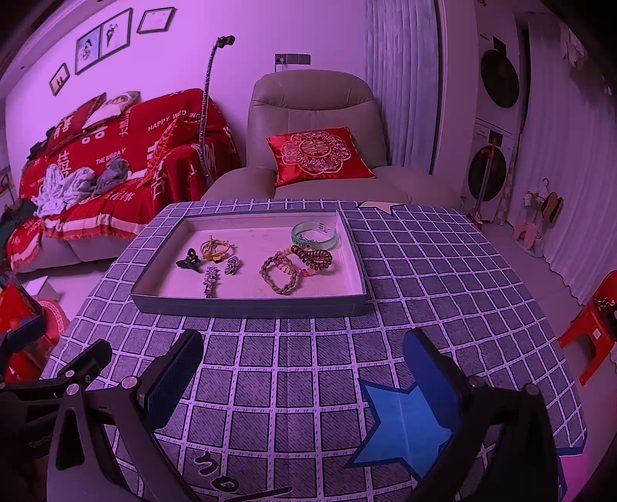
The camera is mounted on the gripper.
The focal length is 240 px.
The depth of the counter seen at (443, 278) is 31.5 centimetres.
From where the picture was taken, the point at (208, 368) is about 21.2 centimetres away.
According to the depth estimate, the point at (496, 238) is 151.6 centimetres from the camera.
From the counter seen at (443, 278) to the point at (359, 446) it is 26.9 centimetres.
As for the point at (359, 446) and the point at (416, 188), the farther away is the point at (416, 188).
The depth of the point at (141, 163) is 121.0 centimetres.
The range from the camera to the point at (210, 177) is 89.2 centimetres.
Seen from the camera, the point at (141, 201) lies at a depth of 88.9 centimetres.
